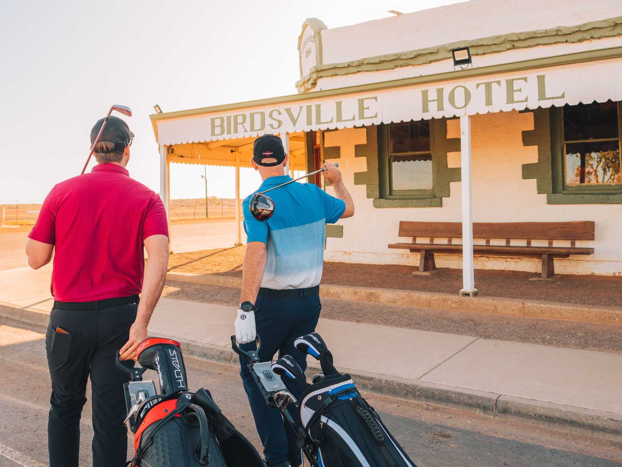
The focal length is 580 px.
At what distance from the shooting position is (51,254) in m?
2.73

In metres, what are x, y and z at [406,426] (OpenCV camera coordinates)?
(0.72, 1.44, 4.32)

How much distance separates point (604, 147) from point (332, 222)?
7554 mm

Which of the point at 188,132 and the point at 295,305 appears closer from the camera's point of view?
the point at 295,305

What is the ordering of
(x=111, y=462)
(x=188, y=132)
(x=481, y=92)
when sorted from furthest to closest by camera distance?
1. (x=188, y=132)
2. (x=481, y=92)
3. (x=111, y=462)

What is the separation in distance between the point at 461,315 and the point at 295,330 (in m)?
4.72

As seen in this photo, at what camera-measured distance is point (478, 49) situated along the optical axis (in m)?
10.5

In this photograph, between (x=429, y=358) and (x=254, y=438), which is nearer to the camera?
(x=254, y=438)

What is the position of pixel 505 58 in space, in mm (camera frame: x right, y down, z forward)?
(3493, -3128, 10334)

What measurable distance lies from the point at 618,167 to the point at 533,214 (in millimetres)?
1464

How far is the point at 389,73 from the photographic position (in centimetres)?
1144

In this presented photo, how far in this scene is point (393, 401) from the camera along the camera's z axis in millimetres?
4878

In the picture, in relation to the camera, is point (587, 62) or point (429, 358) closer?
point (429, 358)

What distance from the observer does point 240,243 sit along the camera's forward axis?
1671cm

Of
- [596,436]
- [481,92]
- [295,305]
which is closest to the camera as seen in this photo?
[295,305]

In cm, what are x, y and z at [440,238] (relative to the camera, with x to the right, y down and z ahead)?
(232, 8, 1031)

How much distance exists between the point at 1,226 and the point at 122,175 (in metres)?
35.7

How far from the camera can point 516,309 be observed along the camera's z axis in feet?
23.9

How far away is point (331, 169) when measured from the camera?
3379 mm

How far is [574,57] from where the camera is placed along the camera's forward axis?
23.3 ft

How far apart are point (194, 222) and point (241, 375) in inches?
1451

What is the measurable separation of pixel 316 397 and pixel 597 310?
5604 mm

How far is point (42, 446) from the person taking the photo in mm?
3997
